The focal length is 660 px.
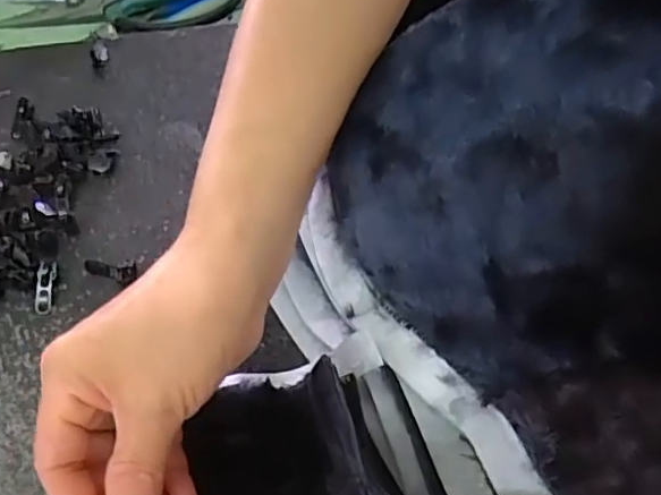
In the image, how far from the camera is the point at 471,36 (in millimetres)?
294

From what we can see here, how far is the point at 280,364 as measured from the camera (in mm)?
301

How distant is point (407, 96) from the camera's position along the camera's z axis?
0.302 m

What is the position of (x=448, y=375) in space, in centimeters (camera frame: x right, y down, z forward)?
(4.2, 4.7, 24.3)

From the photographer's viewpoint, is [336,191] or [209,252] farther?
[336,191]

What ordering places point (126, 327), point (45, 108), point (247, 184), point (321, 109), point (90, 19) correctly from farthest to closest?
point (90, 19), point (45, 108), point (321, 109), point (247, 184), point (126, 327)

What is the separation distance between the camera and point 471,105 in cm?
29.0

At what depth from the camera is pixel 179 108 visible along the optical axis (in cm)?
38.6

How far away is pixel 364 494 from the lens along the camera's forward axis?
0.214m

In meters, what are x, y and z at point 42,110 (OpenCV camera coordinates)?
(-0.172, -0.082, 0.381)

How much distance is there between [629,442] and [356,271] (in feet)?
0.382

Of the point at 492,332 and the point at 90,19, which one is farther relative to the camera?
the point at 90,19

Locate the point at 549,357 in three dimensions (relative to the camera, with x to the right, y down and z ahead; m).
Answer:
(0.077, 0.040, 0.245)

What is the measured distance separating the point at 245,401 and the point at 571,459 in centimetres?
12.5

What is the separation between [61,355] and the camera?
0.224 metres

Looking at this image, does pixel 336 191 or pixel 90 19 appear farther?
pixel 90 19

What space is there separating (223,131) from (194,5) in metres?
0.248

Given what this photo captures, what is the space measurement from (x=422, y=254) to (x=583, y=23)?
4.03 inches

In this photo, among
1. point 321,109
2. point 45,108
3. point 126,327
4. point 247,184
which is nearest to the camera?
point 126,327

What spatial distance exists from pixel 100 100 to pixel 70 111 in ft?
0.073

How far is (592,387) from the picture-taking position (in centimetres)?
23.7

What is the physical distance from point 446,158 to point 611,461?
13.2 cm

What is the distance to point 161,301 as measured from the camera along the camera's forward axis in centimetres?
22.4
